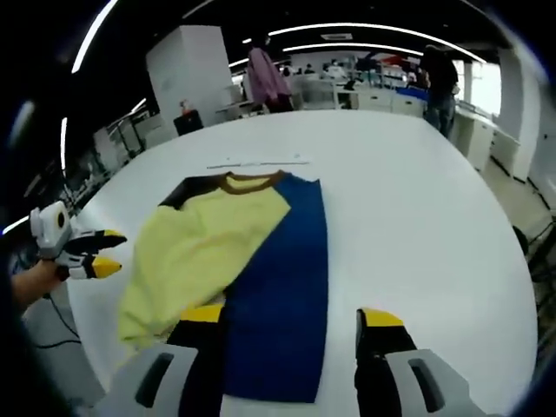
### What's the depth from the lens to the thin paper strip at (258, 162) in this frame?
0.411 m

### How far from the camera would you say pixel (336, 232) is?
0.224 m

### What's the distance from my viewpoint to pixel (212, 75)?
2.086 m

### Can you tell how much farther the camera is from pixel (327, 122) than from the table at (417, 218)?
0.358 m

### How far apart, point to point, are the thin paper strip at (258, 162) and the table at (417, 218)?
0.347 m

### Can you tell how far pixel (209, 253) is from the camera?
0.210 m

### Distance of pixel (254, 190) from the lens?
0.315 m

